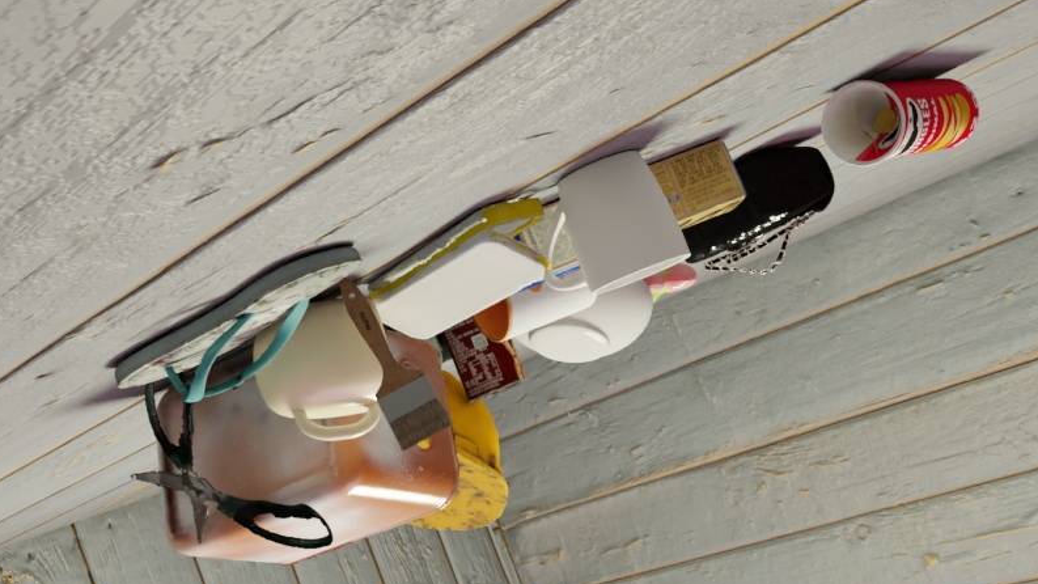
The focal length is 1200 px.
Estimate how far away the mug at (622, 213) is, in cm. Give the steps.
Edge pixels: (592, 163), (641, 280)
Real span parallel to the image plane ≈ 9.7 cm
Span in pixels = √((641 − 592)² + (280 − 163)²) = 127 px
Distance = focal length × real span ÷ span in pixels = 1200 × 9.7 ÷ 127 = 91.7 cm
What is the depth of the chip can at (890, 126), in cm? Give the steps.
Edge pixels: (821, 118), (979, 114)
Real span parallel to the image plane ≈ 13.9 cm
Span in pixels = √((979 − 821)² + (118 − 114)²) = 158 px
Distance = focal length × real span ÷ span in pixels = 1200 × 13.9 ÷ 158 = 105.6 cm
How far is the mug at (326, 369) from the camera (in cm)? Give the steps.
Edge pixels: (346, 309), (267, 408)
Real span parallel to the image plane ≈ 10.5 cm
Span in pixels = √((346 − 267)² + (408 − 309)²) = 127 px
Distance = focal length × real span ÷ span in pixels = 1200 × 10.5 ÷ 127 = 99.2 cm
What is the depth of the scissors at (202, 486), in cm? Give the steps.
Edge pixels: (144, 388), (330, 545)
Real span parallel to the image plane ≈ 21.0 cm
Span in pixels = √((330 − 144)² + (545 − 388)²) = 243 px
Distance = focal length × real span ÷ span in pixels = 1200 × 21.0 ÷ 243 = 103.7 cm
